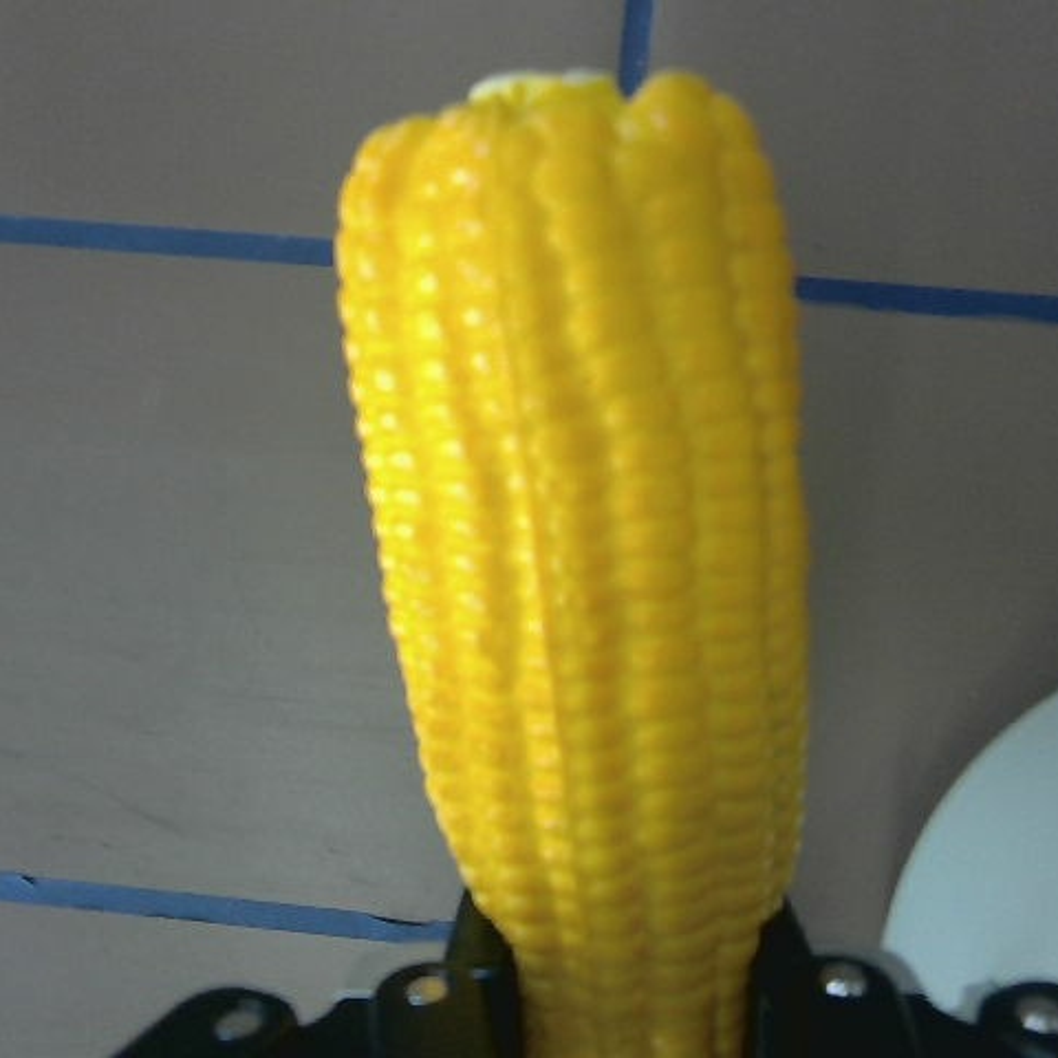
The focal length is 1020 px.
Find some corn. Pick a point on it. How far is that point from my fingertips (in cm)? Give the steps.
Where the fingertips would meet: pixel (611, 898), depth ~ 16.0 cm
Corn: pixel (567, 307), depth ~ 9.8 cm
Ahead = object depth - fingertip depth = 9.8 - 16.0 = -6.2 cm
Right of the fingertips ~ -0.9 cm
Down from the fingertips ~ -8.0 cm
Total distance = sqrt(ahead**2 + right**2 + down**2) = sqrt((-6.2)**2 + (-0.9)**2 + (-8.0)**2) = 10.2 cm
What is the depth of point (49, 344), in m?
0.36
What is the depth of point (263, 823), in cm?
36.3
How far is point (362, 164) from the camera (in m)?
0.10
